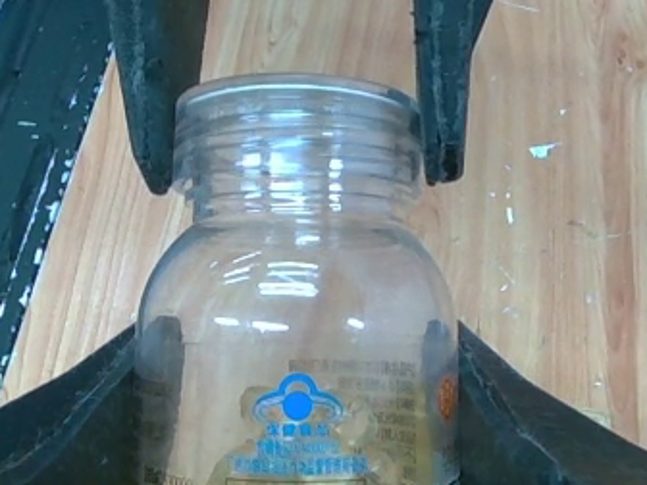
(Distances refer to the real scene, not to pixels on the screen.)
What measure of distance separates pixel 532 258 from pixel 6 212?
246 mm

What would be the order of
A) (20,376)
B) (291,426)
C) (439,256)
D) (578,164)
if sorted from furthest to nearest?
(578,164) → (439,256) → (20,376) → (291,426)

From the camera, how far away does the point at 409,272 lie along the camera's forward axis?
10.5cm

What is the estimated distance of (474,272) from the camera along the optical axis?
0.349m

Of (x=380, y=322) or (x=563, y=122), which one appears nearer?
(x=380, y=322)

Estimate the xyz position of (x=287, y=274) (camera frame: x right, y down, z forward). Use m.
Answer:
(-0.005, 0.004, 0.100)

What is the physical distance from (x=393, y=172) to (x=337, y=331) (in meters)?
0.025

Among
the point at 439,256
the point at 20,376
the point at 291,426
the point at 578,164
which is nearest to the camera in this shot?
the point at 291,426

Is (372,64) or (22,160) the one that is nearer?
(22,160)

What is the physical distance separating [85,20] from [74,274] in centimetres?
14.3

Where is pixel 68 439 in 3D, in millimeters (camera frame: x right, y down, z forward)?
(-30, 23, 89)

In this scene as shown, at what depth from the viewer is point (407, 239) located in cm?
10.9

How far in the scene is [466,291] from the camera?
34.5 centimetres

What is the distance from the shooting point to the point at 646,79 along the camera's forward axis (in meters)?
0.400

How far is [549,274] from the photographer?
13.79 inches

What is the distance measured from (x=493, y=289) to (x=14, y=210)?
22.5 centimetres

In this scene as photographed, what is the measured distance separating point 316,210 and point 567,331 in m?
0.265

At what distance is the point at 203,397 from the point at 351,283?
0.024 metres

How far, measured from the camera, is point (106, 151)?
363mm

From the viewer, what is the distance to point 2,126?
36.5cm

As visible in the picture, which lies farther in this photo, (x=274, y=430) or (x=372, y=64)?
(x=372, y=64)

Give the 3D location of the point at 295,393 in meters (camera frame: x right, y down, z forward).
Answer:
(-0.003, 0.019, 0.095)

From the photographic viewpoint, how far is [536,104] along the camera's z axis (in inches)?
15.33
